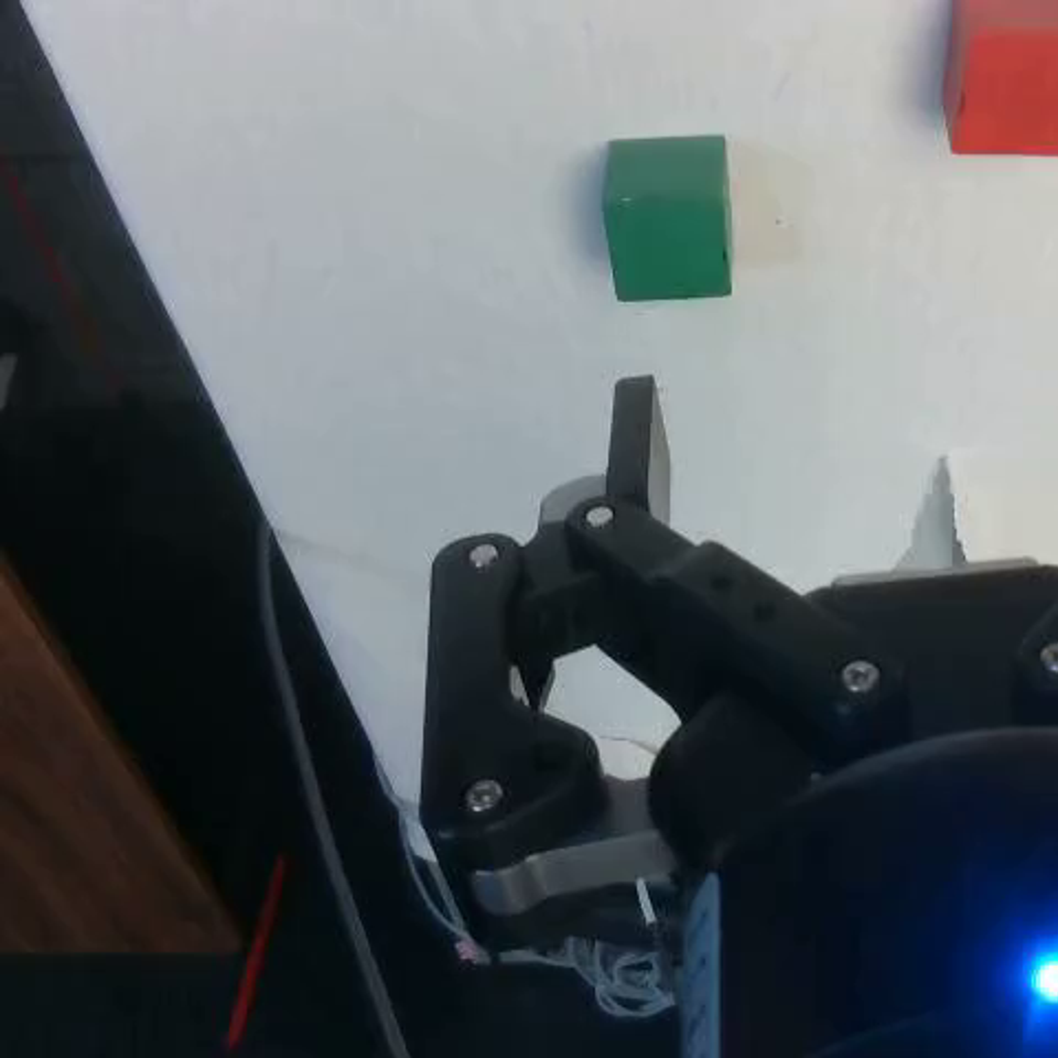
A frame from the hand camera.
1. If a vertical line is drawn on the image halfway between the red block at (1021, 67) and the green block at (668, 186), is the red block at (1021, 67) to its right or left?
right
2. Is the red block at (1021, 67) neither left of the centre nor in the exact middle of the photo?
yes
